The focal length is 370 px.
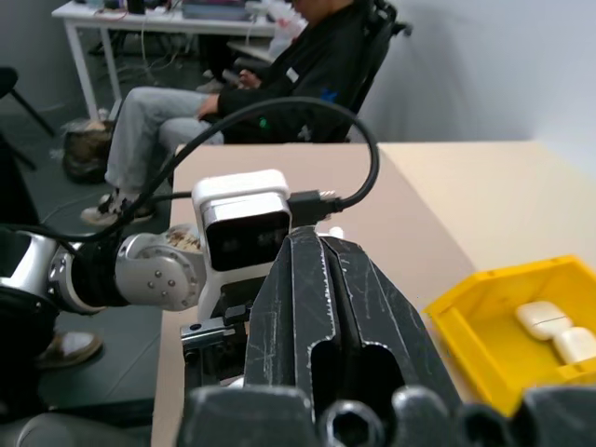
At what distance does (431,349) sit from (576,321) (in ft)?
1.425

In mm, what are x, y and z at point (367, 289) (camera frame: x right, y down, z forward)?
(14, 13, 69)

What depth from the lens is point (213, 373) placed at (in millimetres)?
179

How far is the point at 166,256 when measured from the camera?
10.80 inches

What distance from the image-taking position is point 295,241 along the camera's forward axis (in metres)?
0.080

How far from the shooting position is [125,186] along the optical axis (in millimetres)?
1261

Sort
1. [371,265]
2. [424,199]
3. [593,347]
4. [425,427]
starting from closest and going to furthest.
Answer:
1. [425,427]
2. [371,265]
3. [593,347]
4. [424,199]

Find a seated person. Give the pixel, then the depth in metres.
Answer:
(278,85), 1.051 metres

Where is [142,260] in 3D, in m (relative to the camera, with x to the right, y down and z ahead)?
(-0.113, 0.029, 0.277)

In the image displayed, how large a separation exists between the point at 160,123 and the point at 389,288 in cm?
125.3

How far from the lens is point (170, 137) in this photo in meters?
1.170

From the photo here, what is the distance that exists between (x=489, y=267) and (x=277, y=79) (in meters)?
0.831

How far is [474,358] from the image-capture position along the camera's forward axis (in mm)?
328

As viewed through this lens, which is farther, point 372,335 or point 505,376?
point 505,376

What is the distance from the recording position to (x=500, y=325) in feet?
1.314

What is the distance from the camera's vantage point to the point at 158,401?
1.016 ft

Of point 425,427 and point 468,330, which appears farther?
point 468,330

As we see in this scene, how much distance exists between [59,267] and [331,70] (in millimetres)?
857
